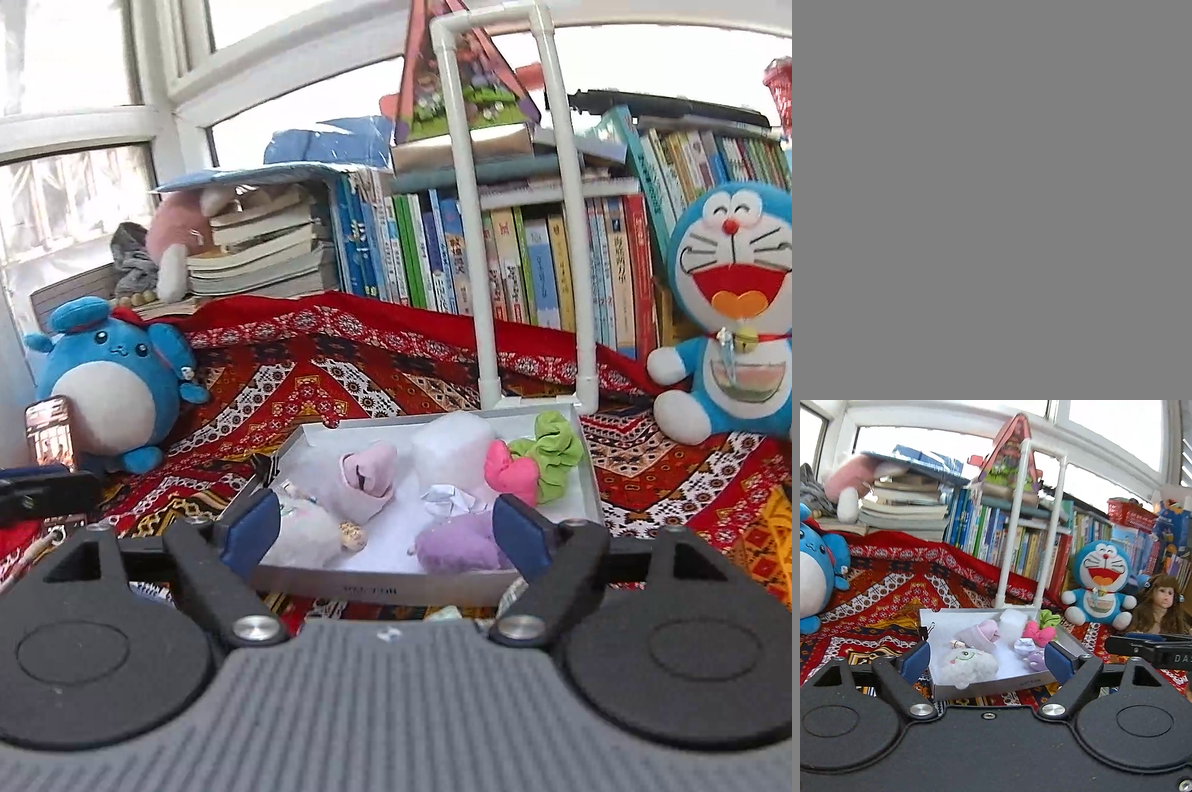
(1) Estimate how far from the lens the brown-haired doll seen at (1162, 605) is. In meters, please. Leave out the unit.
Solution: 0.501
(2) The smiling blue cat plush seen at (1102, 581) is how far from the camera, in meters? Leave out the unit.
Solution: 0.563
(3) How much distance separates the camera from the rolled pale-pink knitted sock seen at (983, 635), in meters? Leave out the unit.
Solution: 0.385
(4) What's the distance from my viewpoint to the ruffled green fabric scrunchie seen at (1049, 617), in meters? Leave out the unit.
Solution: 0.477
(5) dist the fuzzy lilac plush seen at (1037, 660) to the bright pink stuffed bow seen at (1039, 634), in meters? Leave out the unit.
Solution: 0.098
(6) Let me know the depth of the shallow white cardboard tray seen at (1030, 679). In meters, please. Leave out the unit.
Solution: 0.326
